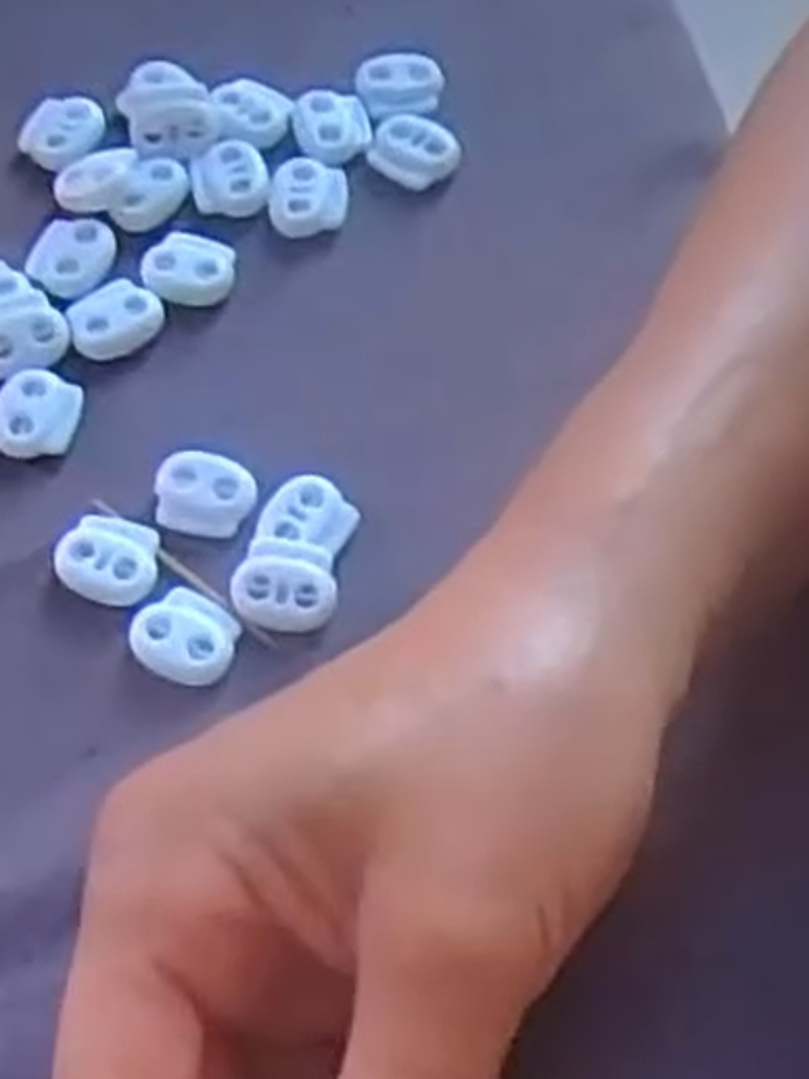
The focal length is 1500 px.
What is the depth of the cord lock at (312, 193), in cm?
36.9
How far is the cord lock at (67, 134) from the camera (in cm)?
38.2
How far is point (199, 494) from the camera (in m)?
0.330
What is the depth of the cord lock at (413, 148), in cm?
37.8
